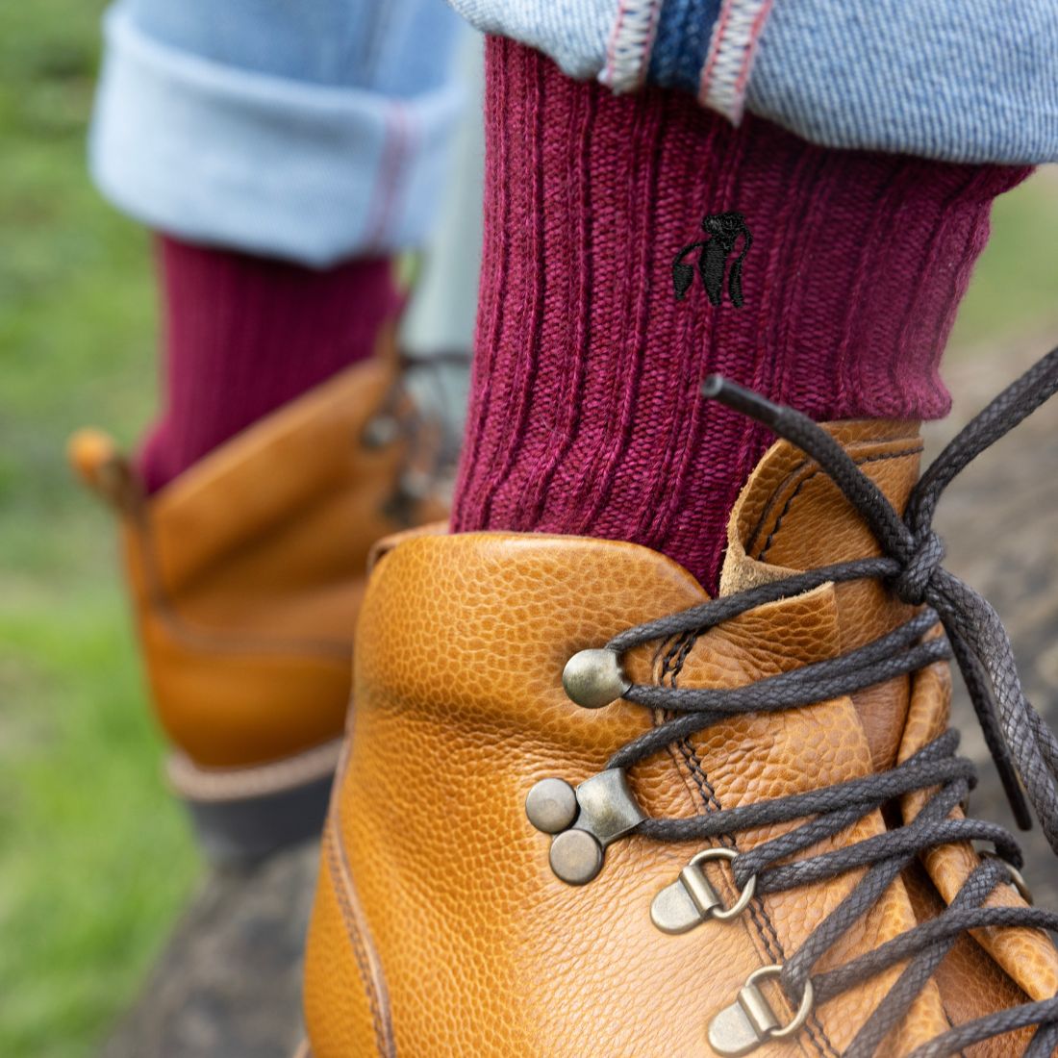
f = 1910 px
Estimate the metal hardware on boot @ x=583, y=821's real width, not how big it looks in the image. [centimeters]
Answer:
Roughly 1.7 centimeters.
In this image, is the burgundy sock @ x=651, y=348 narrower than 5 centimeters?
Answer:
No
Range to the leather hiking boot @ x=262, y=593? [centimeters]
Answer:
56.7 centimeters or so.
